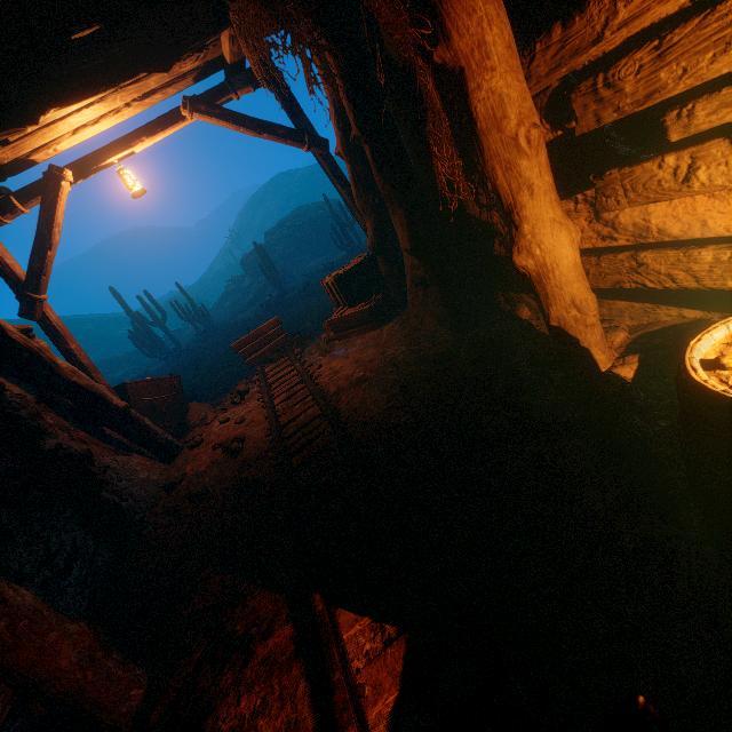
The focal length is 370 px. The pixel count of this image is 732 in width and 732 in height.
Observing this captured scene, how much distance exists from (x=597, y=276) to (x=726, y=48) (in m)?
1.32

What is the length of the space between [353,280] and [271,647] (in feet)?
17.5

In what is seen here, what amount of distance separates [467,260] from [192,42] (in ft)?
11.6

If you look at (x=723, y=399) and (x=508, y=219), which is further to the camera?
(x=508, y=219)

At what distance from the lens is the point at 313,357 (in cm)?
718

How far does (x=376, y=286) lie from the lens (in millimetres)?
6719

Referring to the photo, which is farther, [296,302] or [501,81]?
[296,302]

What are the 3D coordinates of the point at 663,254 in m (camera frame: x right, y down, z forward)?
(1.72, -0.64, 2.11)

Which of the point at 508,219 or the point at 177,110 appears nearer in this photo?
the point at 508,219

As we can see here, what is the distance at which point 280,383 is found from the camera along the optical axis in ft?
21.5

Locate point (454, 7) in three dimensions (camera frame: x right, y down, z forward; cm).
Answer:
(48, -194, 198)

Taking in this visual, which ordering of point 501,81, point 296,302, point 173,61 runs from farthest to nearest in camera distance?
point 296,302 → point 173,61 → point 501,81

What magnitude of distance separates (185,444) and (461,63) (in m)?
6.49

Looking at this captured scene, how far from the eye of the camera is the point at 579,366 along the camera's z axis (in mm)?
2879

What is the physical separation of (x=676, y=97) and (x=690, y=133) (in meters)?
0.55

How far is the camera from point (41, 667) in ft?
6.86

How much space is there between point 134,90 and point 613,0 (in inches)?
216

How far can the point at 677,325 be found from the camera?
2949 millimetres

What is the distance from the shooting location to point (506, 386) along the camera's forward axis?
3.25 m

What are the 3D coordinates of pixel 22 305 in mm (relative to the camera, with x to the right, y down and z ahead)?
(-4893, -855, 5211)

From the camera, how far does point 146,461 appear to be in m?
5.18

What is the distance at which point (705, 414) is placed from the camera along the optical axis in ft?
3.95

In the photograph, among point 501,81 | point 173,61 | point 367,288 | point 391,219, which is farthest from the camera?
point 367,288
